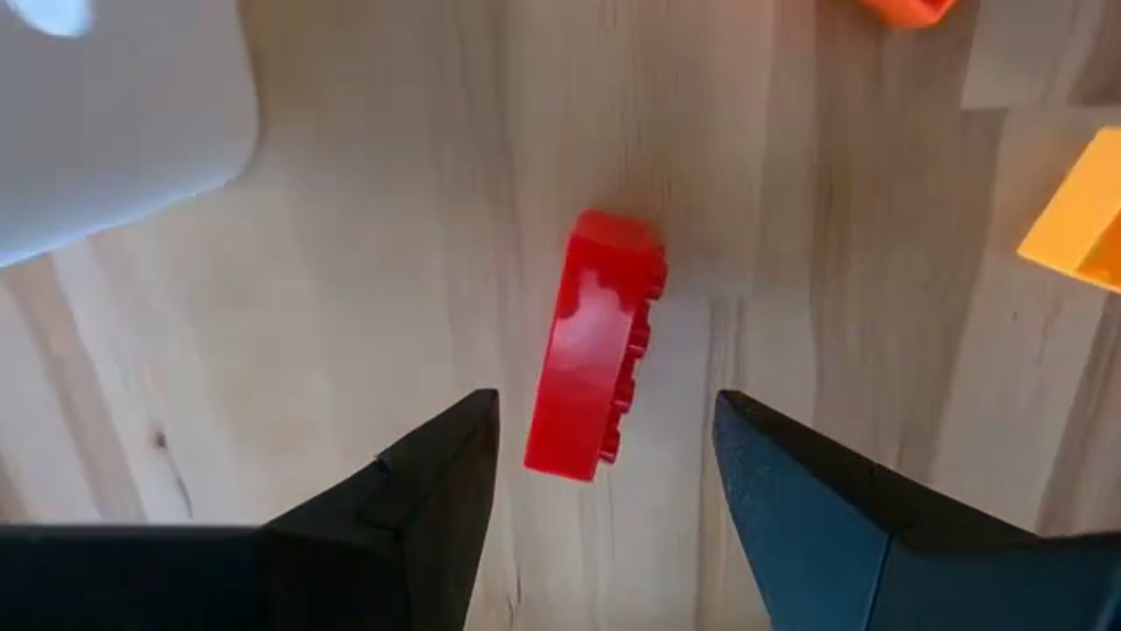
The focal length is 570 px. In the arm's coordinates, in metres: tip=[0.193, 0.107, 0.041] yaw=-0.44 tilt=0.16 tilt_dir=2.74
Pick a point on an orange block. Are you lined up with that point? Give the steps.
Orange block: pixel (1072, 242)
Where the gripper would land: (624, 372)
Gap right in the image: about 0.097 m
Gap up in the image: about 0.029 m
Image right, in the arm's axes = (cos(yaw), sin(yaw)) = (cos(-0.44), sin(-0.44)) = (0.905, -0.426)
Image up, in the arm's axes = (-sin(yaw), cos(yaw)) = (0.426, 0.905)
Move = gap right * image right + gap up * image up = 0.097 * (0.905, -0.426) + 0.029 * (0.426, 0.905) = (0.100, -0.015) m
Target = tip + move = (0.193, 0.107) + (0.100, -0.015) = (0.293, 0.092) m
Length of the move = sqrt(0.100^2 + (-0.015)^2) = 0.101 m
Lined up (within 0.02 m)? 0.101 >= 0.02, so no
